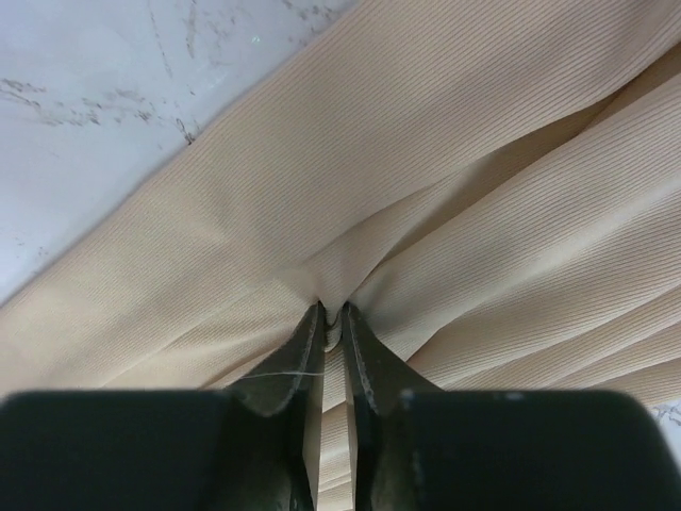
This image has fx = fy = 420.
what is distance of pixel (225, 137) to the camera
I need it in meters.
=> 0.113 meters
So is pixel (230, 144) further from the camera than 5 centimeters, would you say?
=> Yes
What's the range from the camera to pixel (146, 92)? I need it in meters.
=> 0.107 meters
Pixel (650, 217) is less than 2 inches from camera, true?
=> No
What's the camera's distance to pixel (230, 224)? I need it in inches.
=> 5.0 inches
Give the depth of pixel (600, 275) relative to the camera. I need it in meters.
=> 0.120 meters
